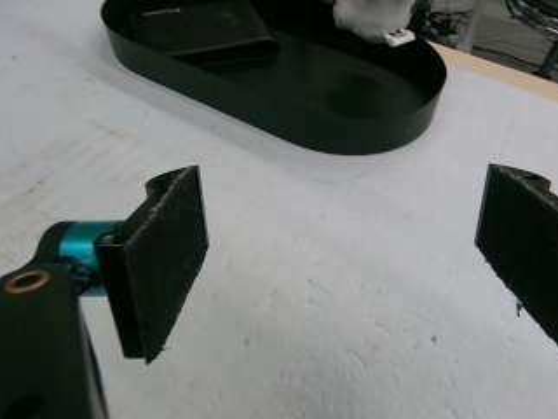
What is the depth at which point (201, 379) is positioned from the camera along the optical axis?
0.161m

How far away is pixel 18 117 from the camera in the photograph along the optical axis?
276 mm

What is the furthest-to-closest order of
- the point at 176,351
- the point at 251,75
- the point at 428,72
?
the point at 251,75
the point at 428,72
the point at 176,351

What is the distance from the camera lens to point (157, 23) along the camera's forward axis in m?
0.340

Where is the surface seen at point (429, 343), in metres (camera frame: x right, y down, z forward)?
(0.070, 0.062, 0.169)

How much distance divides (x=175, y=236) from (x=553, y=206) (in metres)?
0.085

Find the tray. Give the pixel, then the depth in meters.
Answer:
[353,131], 0.238 meters

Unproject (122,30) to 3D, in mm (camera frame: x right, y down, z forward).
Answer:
(-137, -158, 345)

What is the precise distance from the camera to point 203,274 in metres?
0.194

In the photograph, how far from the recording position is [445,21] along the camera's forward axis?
1714 mm

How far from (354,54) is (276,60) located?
7.1 cm

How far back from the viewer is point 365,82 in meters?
0.311

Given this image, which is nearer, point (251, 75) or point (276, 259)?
point (276, 259)

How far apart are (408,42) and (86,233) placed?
305 millimetres

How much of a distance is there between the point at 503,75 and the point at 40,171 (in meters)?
0.405

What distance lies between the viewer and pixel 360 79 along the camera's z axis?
0.314 meters

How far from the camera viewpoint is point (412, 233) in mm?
210

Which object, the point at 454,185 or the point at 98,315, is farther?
the point at 454,185
